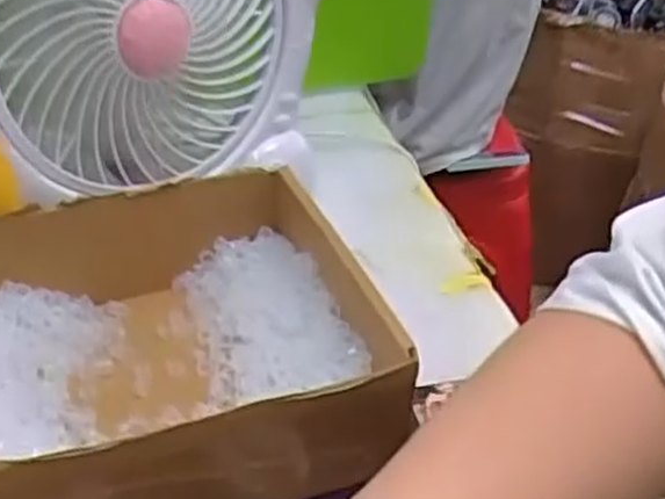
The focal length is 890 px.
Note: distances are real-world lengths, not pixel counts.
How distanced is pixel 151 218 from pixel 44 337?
87 mm

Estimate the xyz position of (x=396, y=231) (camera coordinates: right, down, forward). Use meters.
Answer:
(0.039, -0.011, 0.560)

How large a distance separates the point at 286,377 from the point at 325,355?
0.023 metres

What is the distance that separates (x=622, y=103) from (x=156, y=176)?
109.8 centimetres

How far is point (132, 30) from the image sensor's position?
18.30 inches

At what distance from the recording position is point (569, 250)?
158.2cm

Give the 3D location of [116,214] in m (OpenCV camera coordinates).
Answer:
(-0.117, -0.019, 0.473)

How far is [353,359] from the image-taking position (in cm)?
41.6

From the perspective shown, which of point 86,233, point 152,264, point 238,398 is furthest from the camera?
point 152,264

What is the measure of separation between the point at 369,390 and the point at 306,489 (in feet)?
0.208

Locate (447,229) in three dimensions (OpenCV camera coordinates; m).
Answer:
(0.072, -0.013, 0.565)

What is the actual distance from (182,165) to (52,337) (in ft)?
0.430

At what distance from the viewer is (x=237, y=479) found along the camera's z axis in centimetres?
37.5

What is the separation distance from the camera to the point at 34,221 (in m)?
0.452

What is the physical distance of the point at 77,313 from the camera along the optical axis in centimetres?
47.5

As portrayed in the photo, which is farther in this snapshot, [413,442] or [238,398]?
[238,398]

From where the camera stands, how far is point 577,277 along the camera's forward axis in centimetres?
37.2

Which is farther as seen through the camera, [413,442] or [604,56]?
[604,56]

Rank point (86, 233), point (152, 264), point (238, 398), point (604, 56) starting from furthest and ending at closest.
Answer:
point (604, 56), point (152, 264), point (86, 233), point (238, 398)

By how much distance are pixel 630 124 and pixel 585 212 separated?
0.171m

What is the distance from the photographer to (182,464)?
355mm

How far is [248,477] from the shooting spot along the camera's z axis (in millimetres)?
377

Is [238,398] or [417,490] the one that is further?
[238,398]
